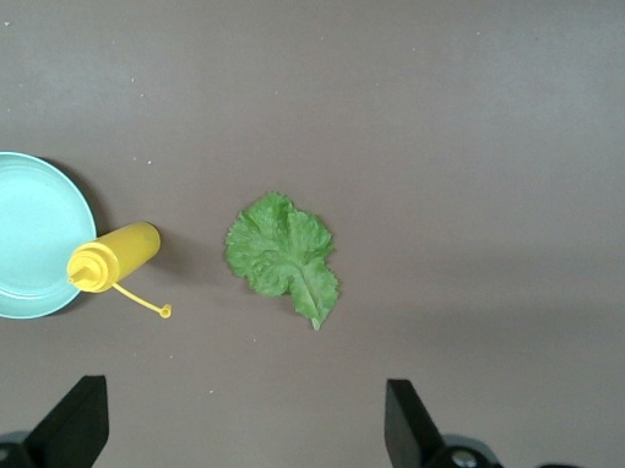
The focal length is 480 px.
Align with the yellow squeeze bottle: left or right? Left
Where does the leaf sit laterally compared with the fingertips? Right 0.9 centimeters
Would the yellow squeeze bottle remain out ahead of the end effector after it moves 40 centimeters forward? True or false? False
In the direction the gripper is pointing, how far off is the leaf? Approx. 38.9 centimeters
